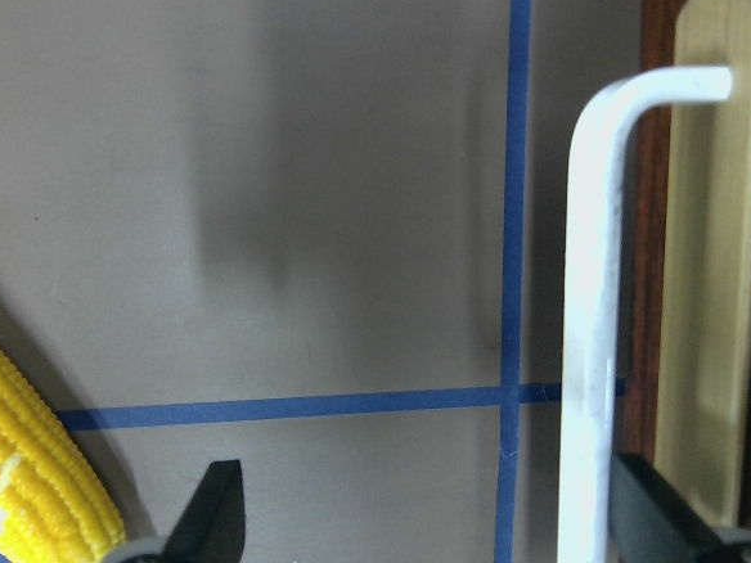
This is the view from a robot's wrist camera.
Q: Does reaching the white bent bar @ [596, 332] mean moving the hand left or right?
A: right
